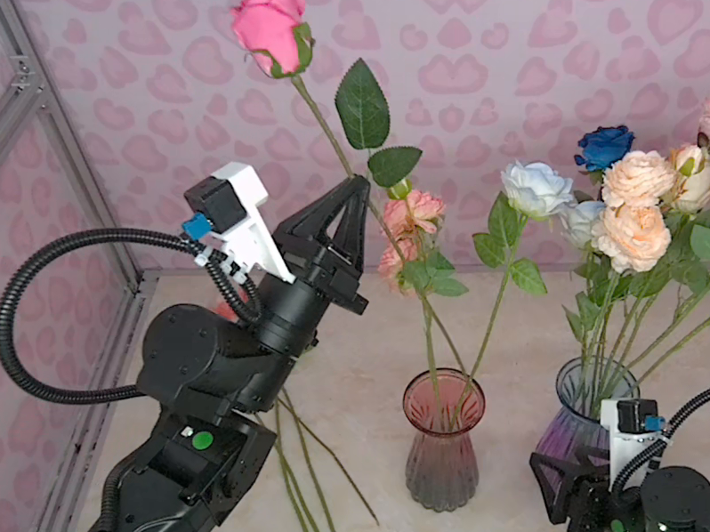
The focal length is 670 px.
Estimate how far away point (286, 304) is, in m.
0.513
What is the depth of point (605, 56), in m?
0.964
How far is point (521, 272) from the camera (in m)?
0.742
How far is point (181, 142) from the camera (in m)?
1.063
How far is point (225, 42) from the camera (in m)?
0.944
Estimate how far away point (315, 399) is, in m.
1.055
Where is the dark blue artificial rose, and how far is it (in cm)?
(599, 149), 76.1 cm
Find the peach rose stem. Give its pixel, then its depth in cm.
(633, 236), 66.6 cm
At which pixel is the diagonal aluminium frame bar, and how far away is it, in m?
(13, 109), 0.886 m
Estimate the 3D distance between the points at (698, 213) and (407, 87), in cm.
49.3
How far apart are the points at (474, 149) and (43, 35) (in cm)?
64.4
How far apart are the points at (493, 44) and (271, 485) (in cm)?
70.6
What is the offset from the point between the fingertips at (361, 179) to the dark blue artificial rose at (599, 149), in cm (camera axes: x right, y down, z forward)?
25.4, -8.2, 21.4
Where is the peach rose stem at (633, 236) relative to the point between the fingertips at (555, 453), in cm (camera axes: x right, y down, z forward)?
6.1, -23.2, -8.0
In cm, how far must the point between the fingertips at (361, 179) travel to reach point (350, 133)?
4.4
